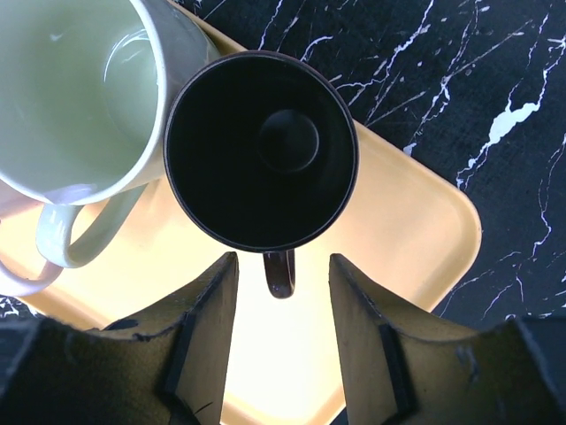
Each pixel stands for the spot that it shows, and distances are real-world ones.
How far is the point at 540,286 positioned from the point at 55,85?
0.281 m

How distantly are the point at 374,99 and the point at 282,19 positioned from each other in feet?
0.214

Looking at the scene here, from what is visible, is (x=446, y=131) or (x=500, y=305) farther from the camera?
(x=500, y=305)

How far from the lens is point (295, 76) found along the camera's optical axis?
116 millimetres

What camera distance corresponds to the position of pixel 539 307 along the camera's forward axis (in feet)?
0.682

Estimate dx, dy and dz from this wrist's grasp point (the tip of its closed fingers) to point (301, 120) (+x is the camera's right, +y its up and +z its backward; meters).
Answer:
(0.009, 0.069, -0.033)

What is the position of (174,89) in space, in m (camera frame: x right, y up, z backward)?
(-0.038, 0.043, -0.116)

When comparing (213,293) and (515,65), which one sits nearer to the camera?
(213,293)

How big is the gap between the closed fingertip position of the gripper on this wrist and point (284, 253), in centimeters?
1.6

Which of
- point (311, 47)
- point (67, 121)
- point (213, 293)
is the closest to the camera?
point (213, 293)

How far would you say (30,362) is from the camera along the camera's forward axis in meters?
0.035

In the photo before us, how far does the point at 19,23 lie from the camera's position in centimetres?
13.1

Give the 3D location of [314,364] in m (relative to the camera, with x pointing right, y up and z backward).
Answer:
(0.019, -0.101, -0.235)

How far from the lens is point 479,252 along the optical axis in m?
0.204

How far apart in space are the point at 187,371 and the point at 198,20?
171 mm

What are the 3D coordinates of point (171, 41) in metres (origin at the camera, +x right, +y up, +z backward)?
(-0.039, 0.059, -0.117)

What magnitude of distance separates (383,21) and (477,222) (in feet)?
0.385

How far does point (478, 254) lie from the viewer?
20.4cm

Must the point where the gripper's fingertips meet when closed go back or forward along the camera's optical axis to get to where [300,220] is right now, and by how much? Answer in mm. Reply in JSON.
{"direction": "back", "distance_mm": 18}

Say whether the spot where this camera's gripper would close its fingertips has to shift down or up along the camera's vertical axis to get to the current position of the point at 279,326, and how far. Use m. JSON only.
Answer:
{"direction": "down", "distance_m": 0.054}

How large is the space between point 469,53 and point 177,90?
150 millimetres

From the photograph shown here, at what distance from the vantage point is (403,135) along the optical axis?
0.192 m

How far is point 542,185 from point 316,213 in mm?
145

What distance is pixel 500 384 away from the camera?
3.6cm

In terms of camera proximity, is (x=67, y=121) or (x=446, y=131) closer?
(x=67, y=121)

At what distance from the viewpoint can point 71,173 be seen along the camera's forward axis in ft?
0.475

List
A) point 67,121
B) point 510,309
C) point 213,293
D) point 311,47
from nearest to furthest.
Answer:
point 213,293, point 67,121, point 311,47, point 510,309
